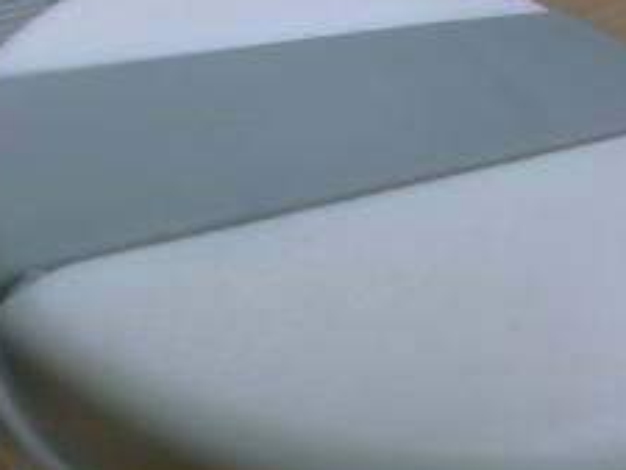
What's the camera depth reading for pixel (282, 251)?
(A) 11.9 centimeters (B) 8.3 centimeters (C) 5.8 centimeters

C

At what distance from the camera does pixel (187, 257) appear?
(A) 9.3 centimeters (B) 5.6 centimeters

B

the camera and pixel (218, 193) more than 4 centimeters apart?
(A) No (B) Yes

B

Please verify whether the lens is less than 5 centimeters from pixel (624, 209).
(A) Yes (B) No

B

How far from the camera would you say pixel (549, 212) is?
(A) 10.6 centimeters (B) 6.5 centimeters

B

